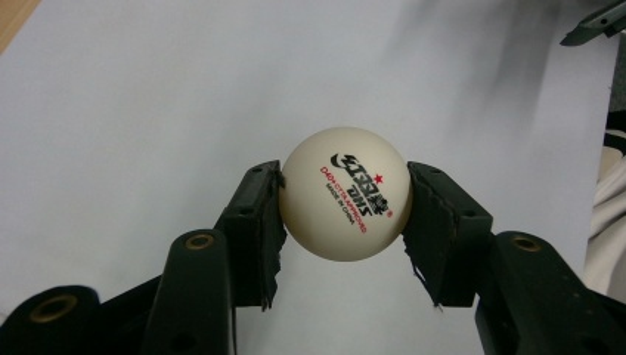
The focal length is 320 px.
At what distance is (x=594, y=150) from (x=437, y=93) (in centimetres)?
13.4

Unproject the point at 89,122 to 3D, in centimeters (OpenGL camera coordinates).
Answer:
(-18.3, 4.5, -26.0)

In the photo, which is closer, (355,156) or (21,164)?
(355,156)

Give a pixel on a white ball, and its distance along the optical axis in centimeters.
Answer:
(344, 194), 7.4 centimeters

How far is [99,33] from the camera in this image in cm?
28.1

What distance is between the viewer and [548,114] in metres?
0.267

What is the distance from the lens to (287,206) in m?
0.083

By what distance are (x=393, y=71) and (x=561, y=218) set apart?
176 mm

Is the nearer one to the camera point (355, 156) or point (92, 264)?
point (355, 156)

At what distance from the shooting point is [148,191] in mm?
246

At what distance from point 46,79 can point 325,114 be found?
0.237m

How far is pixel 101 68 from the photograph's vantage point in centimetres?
27.2

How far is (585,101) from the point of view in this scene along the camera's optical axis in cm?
27.1

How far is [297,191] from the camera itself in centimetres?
7.9

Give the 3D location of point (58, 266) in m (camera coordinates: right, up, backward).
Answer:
(-0.185, -0.065, -0.230)

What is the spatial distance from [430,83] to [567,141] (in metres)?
0.121

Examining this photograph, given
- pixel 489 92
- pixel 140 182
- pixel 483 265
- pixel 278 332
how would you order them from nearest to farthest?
pixel 483 265
pixel 278 332
pixel 140 182
pixel 489 92

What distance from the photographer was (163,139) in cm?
25.7
